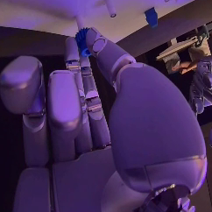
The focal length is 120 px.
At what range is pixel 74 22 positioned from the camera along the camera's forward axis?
0.431 feet

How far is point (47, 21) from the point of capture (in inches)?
4.25

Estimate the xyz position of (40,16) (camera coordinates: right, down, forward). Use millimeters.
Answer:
(-69, -71, 96)

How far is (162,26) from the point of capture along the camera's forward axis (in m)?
0.27

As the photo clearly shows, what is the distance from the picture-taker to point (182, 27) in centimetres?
33.2

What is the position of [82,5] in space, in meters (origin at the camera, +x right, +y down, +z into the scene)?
(-0.027, -0.085, 0.106)

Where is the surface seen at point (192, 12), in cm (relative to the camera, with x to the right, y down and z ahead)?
(23.0, -18.9, 21.7)

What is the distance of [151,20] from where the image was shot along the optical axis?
6.27 inches

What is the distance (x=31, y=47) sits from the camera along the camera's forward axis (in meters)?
0.15

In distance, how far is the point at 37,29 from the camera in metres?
0.11

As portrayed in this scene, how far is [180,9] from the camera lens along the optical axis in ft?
0.61

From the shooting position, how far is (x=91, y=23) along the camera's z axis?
148 mm
